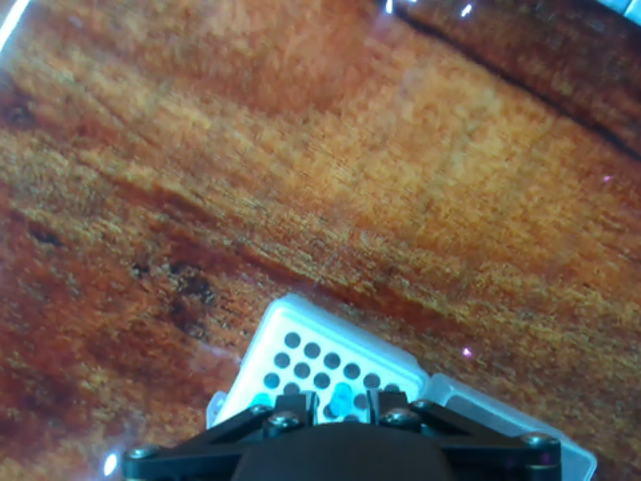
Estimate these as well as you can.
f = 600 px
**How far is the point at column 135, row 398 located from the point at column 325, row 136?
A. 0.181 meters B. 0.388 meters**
A. 0.181 meters

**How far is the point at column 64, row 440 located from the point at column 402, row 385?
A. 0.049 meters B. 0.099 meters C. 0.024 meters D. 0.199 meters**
D. 0.199 meters

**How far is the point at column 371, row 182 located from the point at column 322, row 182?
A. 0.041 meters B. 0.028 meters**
B. 0.028 meters

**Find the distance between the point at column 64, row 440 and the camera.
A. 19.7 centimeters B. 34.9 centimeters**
B. 34.9 centimeters

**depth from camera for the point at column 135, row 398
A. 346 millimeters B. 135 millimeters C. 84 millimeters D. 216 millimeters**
A. 346 millimeters

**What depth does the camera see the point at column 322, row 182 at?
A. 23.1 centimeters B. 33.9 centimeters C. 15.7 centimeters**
B. 33.9 centimeters

